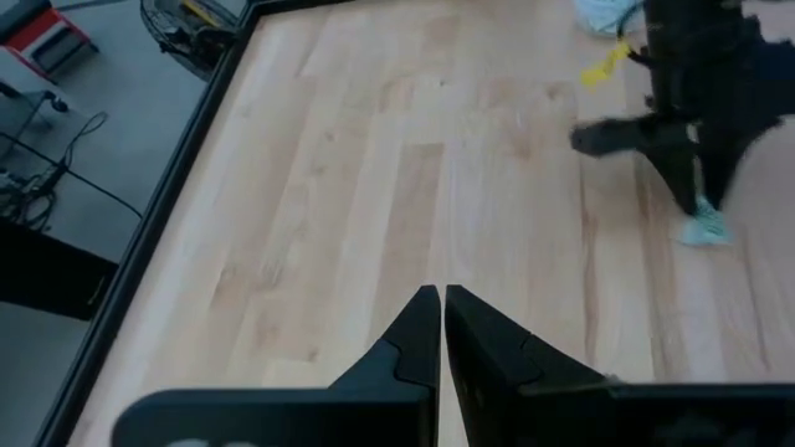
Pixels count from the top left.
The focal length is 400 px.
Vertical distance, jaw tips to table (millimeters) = 250
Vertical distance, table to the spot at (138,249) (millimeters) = 15
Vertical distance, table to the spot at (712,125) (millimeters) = 78
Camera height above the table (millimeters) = 354
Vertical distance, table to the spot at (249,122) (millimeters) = 0
